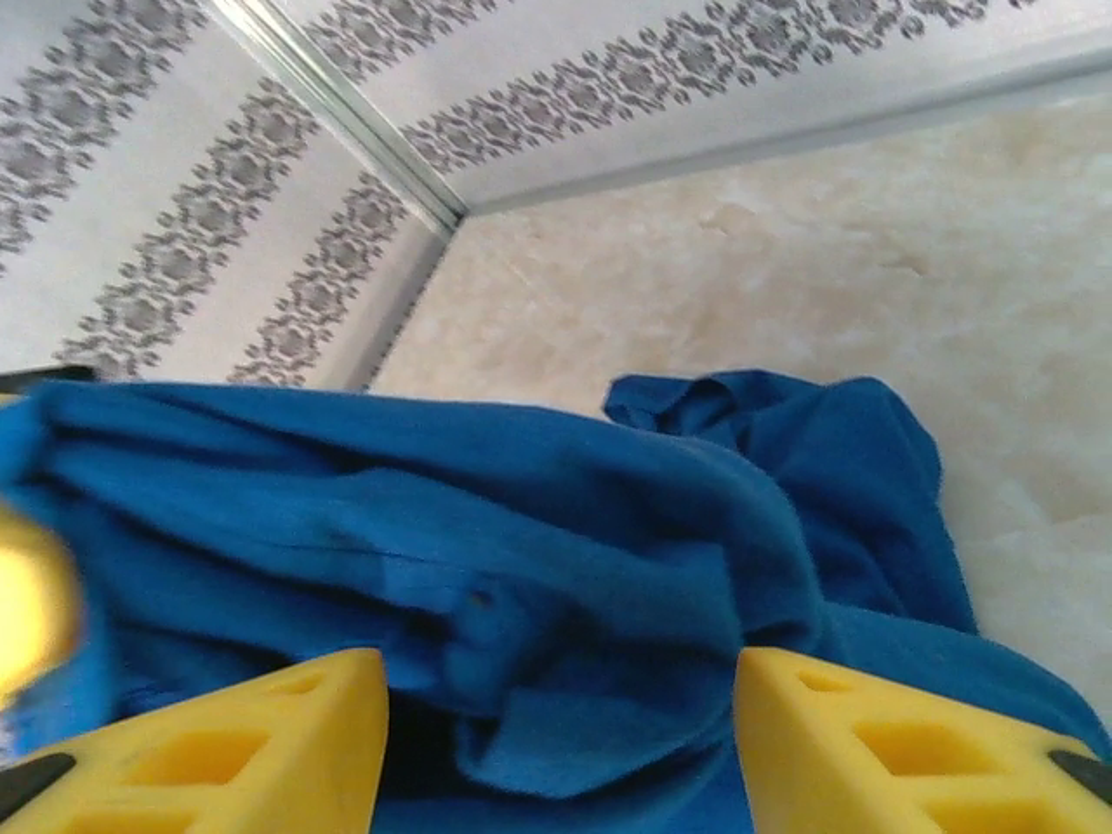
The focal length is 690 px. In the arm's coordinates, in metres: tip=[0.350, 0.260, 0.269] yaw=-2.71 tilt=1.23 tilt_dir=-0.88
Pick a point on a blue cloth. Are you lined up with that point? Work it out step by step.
Blue cloth: pixel (562, 577)
Where the gripper would land if lowered vertically: (591, 697)
Offset right in the image ≈ 0.005 m (measured parallel to the ground, though from here the point appears left of the landing spot)
Offset up in the image ≈ 0.012 m
Image right, in the arm's axes = (cos(yaw), sin(yaw)) = (cos(-2.71), sin(-2.71)) = (-0.908, -0.418)
Image up, in the arm's axes = (-sin(yaw), cos(yaw)) = (0.418, -0.908)
Move = offset right * image right + offset up * image up = 0.005 * (-0.908, -0.418) + 0.012 * (0.418, -0.908) = (0.000, -0.013) m
Goal = tip + move = (0.350, 0.260) + (0.000, -0.013) = (0.350, 0.247) m
Distance to move = sqrt(0.000^2 + (-0.013)^2) = 0.013 m
Lined up (within 0.02 m)? 0.013 < 0.02, so yes
